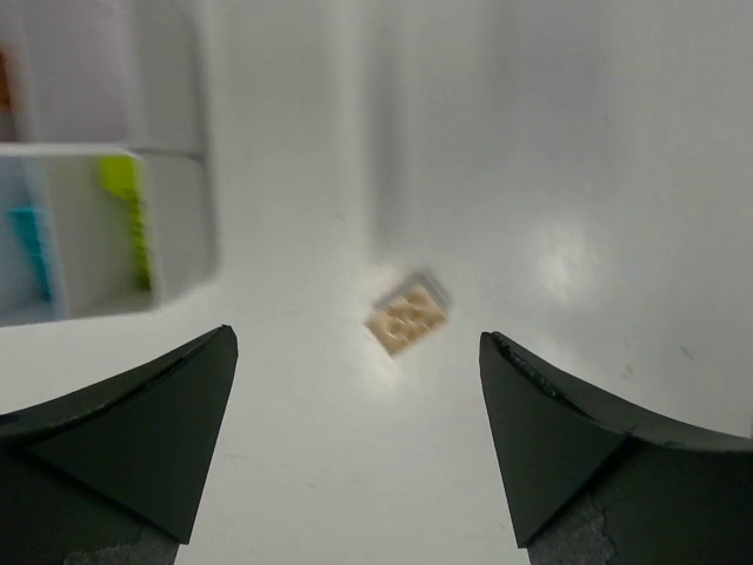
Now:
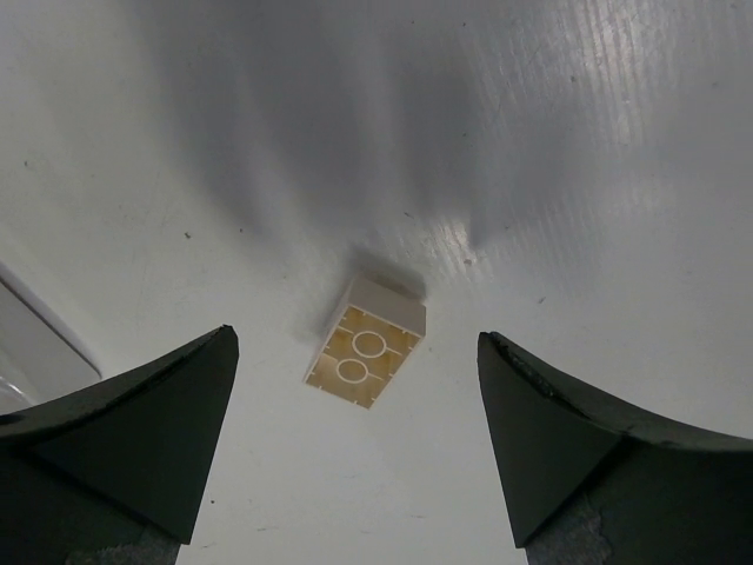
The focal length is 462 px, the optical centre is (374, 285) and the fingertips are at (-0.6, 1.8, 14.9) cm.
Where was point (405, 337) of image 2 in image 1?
[434, 316]
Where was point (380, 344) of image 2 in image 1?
[417, 319]
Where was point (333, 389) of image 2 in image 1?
[378, 336]
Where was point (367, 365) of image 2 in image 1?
[404, 328]
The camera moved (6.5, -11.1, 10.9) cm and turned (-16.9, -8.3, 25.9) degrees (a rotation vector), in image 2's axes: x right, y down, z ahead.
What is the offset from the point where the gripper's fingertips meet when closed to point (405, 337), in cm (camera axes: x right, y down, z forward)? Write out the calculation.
Same point in image 1: (434, 316)
Lens distortion: small
With the camera's turn undone = (434, 316) rotated by (16.9, 8.3, -25.9) degrees = (482, 134)
Shift in y = 134 - 337 = -203 px
Pixels from centre = 134 - 285 = -151 px
Depth = (focal length × move down - pixels from centre × move ahead) / shift = (462 × (-11.1) - (-151) × 10.9) / (-203) = (-5128.2 - (-1645.9)) / (-203) = -3482.3 / (-203) = 17.2 cm
Right of the camera = (x - centre x) × depth / focal length = (405 - 374) × 17.2 / 462 = 1.2 cm
Down from the camera = (y - centre y) × depth / focal length = (337 - 285) × 17.2 / 462 = 1.9 cm
From the fingertips = (right, down, depth) - fingertips = (1.2, 1.9, 17.2) - (-0.6, 1.8, 14.9) = (1.8, 0.1, 2.3) cm
Would the fingertips close on that exact spot? maybe
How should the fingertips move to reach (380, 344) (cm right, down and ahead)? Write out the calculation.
Same point in image 1: (417, 319)
Lens distortion: small
With the camera's turn undone = (417, 319) rotated by (16.9, 8.3, -25.9) degrees = (466, 145)
Shift in y = 145 - 344 = -199 px
Pixels from centre = 145 - 285 = -140 px
Depth = (focal length × move down - pixels from centre × move ahead) / shift = (462 × (-11.1) - (-140) × 10.9) / (-199) = (-5128.2 - (-1526)) / (-199) = -3602.2 / (-199) = 18.1 cm
Right of the camera = (x - centre x) × depth / focal length = (380 - 374) × 18.1 / 462 = 0.2 cm
Down from the camera = (y - centre y) × depth / focal length = (344 - 285) × 18.1 / 462 = 2.3 cm
From the fingertips = (right, down, depth) - fingertips = (0.2, 2.3, 18.1) - (-0.6, 1.8, 14.9) = (0.8, 0.5, 3.2) cm
Would the fingertips close on that exact spot? no
